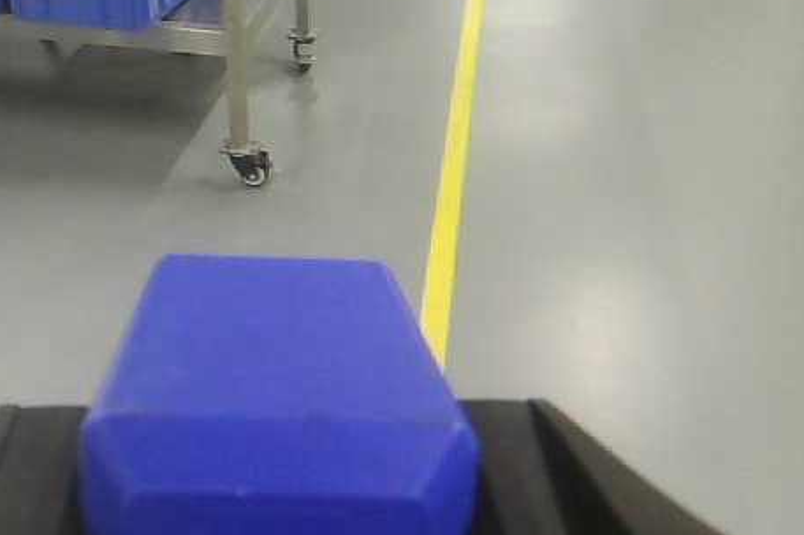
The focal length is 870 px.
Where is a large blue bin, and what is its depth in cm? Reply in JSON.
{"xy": [280, 454], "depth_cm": 9.0}
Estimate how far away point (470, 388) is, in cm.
150.1
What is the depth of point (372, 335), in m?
0.12
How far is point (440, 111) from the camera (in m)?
2.37
